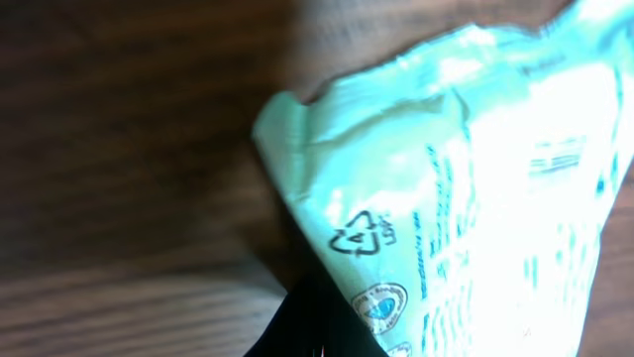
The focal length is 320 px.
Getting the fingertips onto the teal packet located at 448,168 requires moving 3.5 centimeters right, 3.8 centimeters up and 0.5 centimeters forward.
